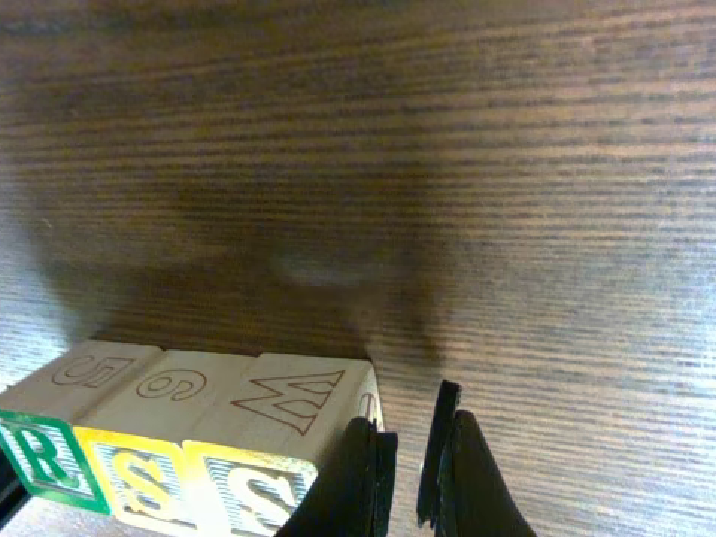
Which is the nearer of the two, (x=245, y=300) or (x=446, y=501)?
(x=446, y=501)

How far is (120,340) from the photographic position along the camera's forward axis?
5.47 inches

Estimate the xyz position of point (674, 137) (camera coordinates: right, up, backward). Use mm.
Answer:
(49, 20, -72)

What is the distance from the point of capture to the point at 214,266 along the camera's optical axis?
0.12 metres

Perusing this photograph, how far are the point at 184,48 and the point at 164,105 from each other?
1.3 cm

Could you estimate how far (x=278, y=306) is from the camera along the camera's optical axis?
113 millimetres

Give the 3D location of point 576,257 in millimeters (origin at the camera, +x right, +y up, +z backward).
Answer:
(39, 2, -85)

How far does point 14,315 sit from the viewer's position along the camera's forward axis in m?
0.15

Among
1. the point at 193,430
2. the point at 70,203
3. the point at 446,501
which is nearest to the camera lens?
the point at 446,501

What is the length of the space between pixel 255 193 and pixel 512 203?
0.172 feet

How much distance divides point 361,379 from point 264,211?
4.2 cm

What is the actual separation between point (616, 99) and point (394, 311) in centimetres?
5.7

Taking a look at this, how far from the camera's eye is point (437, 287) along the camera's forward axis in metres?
0.10

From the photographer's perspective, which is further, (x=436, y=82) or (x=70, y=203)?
(x=70, y=203)

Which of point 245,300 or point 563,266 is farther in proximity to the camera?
point 245,300

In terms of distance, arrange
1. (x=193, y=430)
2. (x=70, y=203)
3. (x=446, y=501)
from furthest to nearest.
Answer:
(x=70, y=203) > (x=193, y=430) > (x=446, y=501)

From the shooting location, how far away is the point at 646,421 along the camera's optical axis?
0.305ft

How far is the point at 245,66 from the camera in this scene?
9.2 cm

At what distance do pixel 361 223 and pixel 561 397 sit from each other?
0.178 feet

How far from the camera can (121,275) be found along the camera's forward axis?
0.13 metres

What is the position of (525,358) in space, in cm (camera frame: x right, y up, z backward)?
(3.4, -1.8, -9.7)

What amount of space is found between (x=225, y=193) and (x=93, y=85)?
0.04 metres

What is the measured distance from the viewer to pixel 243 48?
91 millimetres
